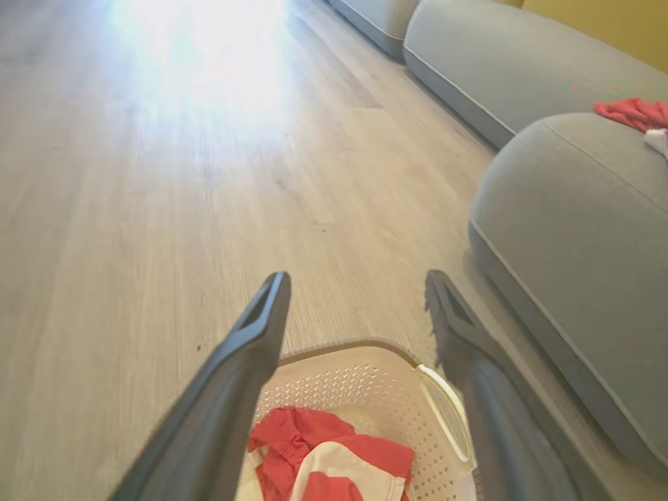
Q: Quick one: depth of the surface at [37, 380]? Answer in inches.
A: The depth is 19.6 in.
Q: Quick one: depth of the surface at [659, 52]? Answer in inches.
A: The depth is 42.2 in.
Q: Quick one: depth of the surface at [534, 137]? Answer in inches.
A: The depth is 20.8 in.
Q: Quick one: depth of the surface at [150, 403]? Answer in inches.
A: The depth is 19.5 in.
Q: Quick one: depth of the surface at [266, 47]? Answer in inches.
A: The depth is 62.6 in.
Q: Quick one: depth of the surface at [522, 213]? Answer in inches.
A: The depth is 21.5 in.
